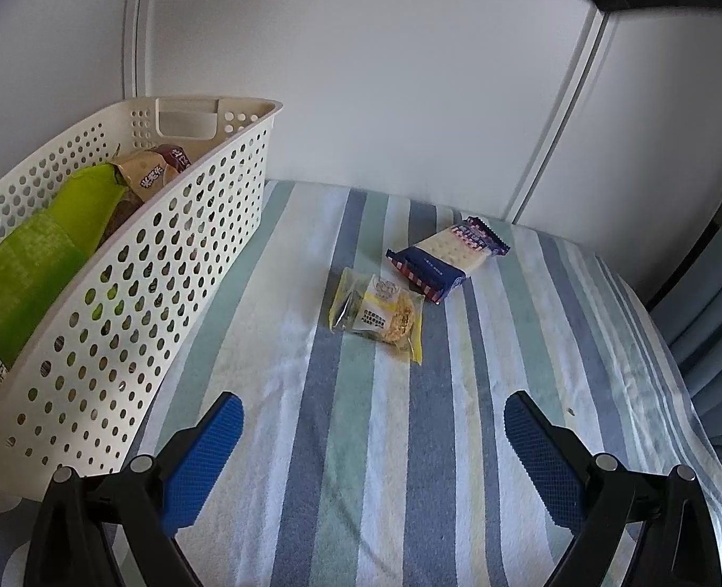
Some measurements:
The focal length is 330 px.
Give the pixel coordinates of a tan-and-brown packet.
Answer: (154, 171)
Find the yellow cellophane-wrapped cookie and give the pixel.
Answer: (381, 315)
Give the pixel coordinates of a perforated cream plastic basket.
Answer: (127, 296)
Give the pixel coordinates of the navy cracker pack.
Answer: (445, 258)
